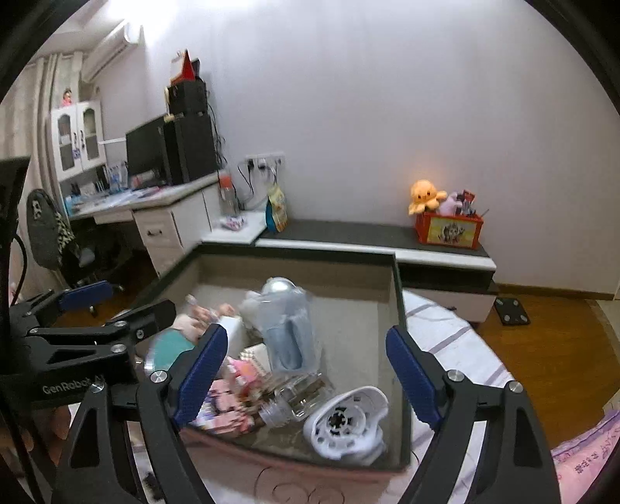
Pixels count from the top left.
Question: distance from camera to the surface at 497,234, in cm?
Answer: 104.7

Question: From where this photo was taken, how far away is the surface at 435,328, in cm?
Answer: 22.9

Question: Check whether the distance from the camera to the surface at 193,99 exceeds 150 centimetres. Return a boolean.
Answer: False

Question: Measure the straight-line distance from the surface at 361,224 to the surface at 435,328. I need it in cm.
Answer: 105.7

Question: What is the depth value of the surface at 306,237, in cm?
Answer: 113.1

